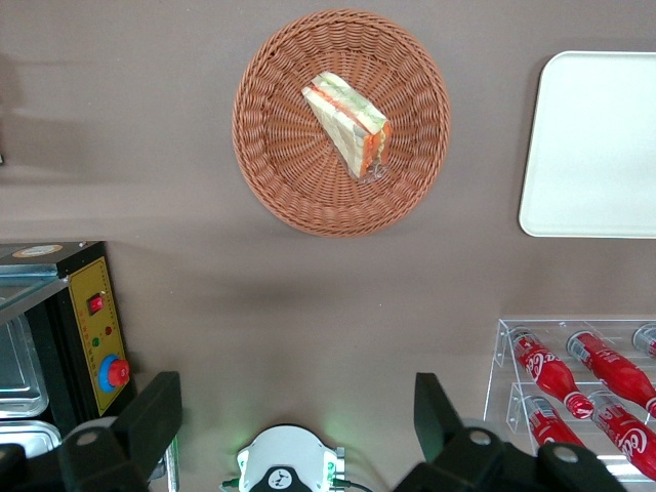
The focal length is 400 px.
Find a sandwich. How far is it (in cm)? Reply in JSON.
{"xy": [349, 123], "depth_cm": 47.2}
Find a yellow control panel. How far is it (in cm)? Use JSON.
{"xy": [92, 338], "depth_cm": 58.4}
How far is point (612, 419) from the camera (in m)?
0.58
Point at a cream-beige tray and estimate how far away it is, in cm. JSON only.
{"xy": [595, 142], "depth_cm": 58.5}
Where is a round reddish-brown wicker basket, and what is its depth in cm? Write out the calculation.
Pixel: (267, 165)
Edge pixels: (232, 123), (449, 123)
Size in pixels = 449 - 232 = 217 px
Real size ≈ 29.1 cm
Depth = focal length × real size / size in pixels = 400 × 29.1 / 217 = 53.6 cm
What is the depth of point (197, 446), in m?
0.75
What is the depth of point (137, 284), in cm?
65.4
